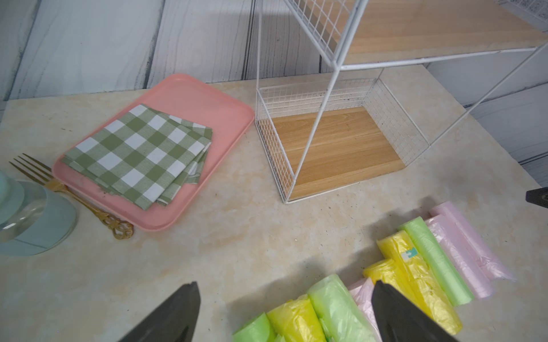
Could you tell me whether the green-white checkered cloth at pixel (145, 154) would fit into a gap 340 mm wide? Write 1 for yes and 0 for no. 1
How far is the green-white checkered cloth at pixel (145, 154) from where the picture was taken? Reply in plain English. It's roughly 328 mm from the lens.
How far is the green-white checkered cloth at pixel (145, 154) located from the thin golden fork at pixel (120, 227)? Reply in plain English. ~115 mm
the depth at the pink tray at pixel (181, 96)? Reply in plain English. About 418 mm.
